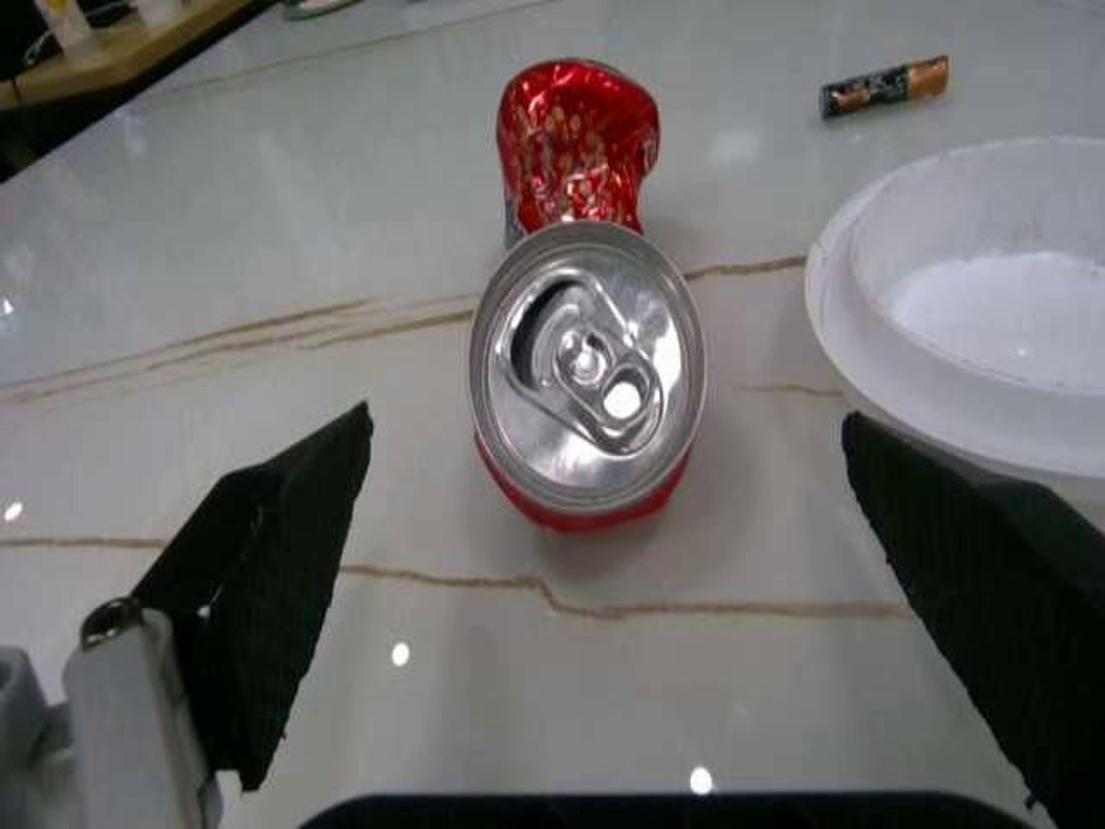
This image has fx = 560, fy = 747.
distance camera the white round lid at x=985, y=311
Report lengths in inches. 5.7 inches
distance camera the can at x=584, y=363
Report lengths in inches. 4.8 inches
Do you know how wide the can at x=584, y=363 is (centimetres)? 5.2 centimetres
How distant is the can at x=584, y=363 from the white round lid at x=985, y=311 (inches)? 4.3 inches
